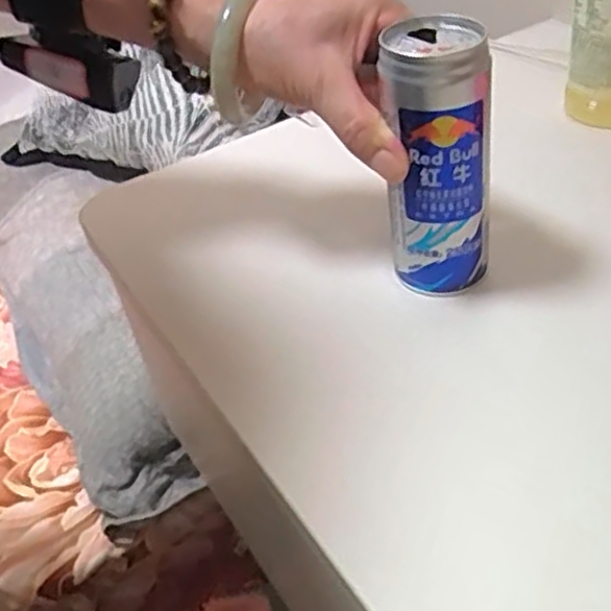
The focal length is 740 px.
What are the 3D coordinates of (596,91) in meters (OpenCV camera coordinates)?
(0.199, -0.146, 0.479)

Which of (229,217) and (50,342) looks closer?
(229,217)

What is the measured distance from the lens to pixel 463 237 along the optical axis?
1.184ft

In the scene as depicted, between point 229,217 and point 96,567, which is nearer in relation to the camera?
point 229,217

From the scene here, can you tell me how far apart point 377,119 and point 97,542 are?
0.477 m

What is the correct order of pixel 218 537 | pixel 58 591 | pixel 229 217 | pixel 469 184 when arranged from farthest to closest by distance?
pixel 218 537
pixel 58 591
pixel 229 217
pixel 469 184

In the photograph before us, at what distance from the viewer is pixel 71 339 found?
0.723 metres

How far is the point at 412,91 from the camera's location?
1.029 ft

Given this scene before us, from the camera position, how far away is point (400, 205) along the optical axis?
1.183ft

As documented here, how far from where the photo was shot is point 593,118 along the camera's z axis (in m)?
0.491

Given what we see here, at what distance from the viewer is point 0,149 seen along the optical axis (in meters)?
1.043

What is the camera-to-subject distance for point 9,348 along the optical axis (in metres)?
0.869

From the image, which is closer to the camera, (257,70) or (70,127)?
(257,70)

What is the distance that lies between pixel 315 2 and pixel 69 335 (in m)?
0.475

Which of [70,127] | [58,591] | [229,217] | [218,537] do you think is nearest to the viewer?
[229,217]

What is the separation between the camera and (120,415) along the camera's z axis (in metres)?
0.663

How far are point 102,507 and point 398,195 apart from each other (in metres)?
0.429

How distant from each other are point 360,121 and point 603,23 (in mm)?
227

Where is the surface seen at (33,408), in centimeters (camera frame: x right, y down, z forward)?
(-27.3, 10.2, 79.2)

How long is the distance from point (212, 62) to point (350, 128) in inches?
3.04

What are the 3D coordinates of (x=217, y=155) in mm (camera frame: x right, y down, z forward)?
(-63, -107, 532)

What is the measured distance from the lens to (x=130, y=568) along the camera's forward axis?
0.676m

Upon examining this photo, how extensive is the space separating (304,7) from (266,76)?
0.038 m
